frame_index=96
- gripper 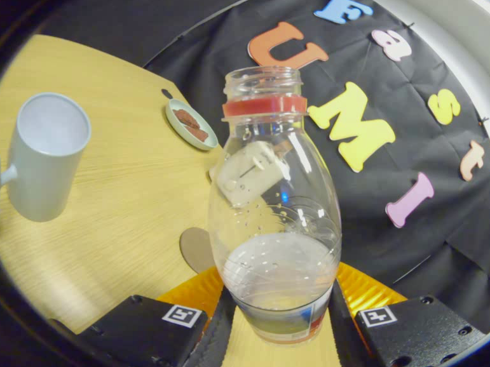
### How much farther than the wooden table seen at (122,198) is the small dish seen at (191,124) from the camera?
0.356 metres.

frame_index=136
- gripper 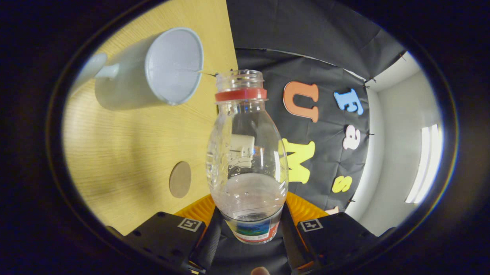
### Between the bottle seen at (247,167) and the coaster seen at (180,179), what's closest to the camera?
The bottle.

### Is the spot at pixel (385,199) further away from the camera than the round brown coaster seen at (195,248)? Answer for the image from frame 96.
Yep.

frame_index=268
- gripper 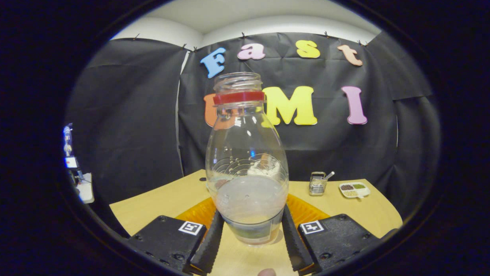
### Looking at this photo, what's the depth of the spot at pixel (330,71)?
0.643 metres.

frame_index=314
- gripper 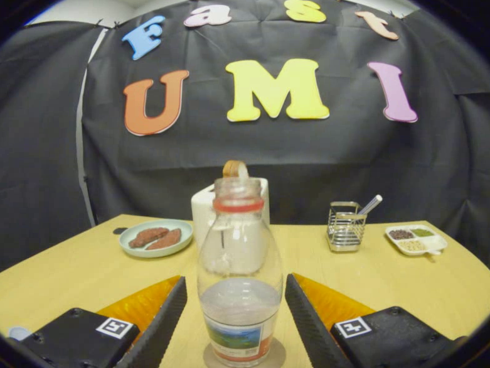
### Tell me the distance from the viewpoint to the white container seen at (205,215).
0.331 metres.

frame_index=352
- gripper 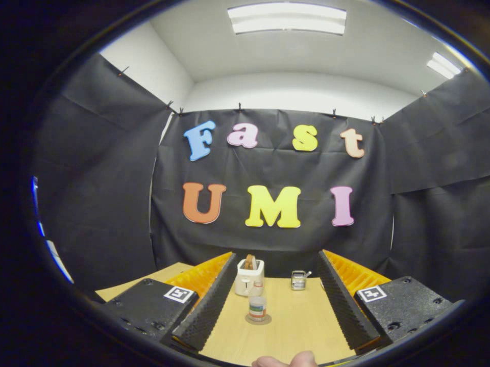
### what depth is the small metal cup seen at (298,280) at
0.656 metres.

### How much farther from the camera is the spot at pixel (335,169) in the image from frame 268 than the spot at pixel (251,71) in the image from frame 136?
0.555 metres.

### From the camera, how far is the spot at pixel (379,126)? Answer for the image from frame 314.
0.550 metres.

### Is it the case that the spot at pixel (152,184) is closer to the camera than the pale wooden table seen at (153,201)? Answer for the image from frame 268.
Nope.

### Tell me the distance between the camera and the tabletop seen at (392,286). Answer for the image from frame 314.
0.244 metres.

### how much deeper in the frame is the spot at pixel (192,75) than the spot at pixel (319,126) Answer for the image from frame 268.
0.412 metres.

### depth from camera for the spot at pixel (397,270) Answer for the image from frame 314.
0.282 metres.

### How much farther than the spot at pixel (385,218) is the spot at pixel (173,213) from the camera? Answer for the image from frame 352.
0.318 metres.

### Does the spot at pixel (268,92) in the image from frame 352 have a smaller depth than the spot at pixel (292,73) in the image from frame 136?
Nope.

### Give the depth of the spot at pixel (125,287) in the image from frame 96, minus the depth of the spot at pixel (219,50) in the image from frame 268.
-0.817 metres.

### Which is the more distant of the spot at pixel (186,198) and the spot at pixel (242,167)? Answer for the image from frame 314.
The spot at pixel (186,198).

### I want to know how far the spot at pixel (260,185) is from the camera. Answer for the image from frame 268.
0.085 metres.

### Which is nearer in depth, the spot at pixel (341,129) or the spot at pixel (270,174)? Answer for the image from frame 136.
The spot at pixel (270,174).

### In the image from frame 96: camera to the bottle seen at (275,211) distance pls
0.079 metres.

